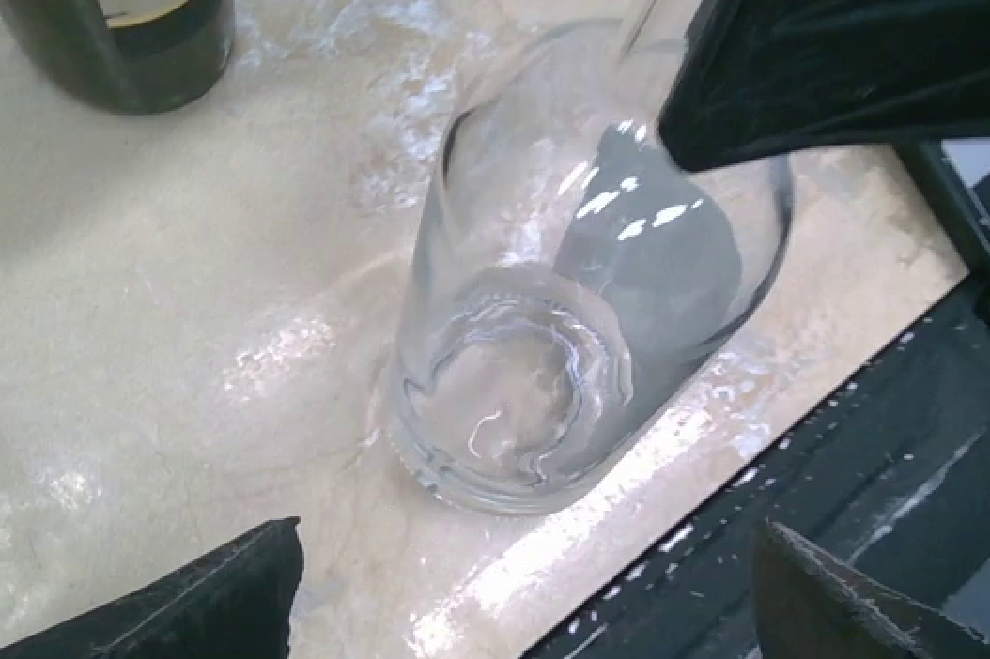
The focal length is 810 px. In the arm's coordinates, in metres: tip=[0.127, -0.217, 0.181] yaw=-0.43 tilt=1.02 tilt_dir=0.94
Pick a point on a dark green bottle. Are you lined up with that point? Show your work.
Dark green bottle: at (113, 12)
Where the gripper would land if it went straight down: (404, 528)
Gap right in the picture ~ -0.098 m
Gap up in the picture ~ 0.146 m
Picture right, in the arm's axes = (cos(yaw), sin(yaw)) = (cos(-0.43), sin(-0.43)) = (0.909, -0.417)
Picture up, in the arm's axes = (-sin(yaw), cos(yaw)) = (0.417, 0.909)
Move = gap right * picture right + gap up * picture up = -0.098 * (0.909, -0.417) + 0.146 * (0.417, 0.909) = (-0.028, 0.174) m
Goal = tip + move = (0.127, -0.217) + (-0.028, 0.174) = (0.099, -0.043) m
Distance to move = sqrt((-0.028)**2 + 0.174**2) = 0.176 m
Lined up (within 0.02 m)? 0.176 >= 0.02, so no
